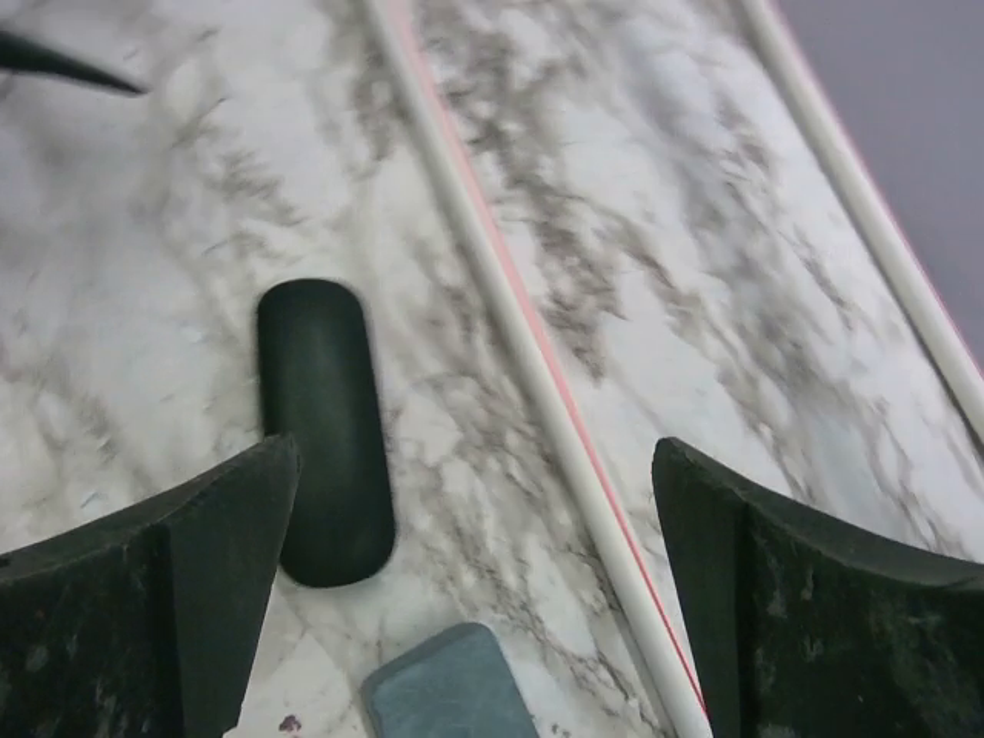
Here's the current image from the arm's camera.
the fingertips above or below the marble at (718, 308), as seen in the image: Below.
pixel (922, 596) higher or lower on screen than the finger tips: Lower.
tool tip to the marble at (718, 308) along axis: 249 millimeters.
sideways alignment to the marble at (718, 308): Right by 175 millimeters.
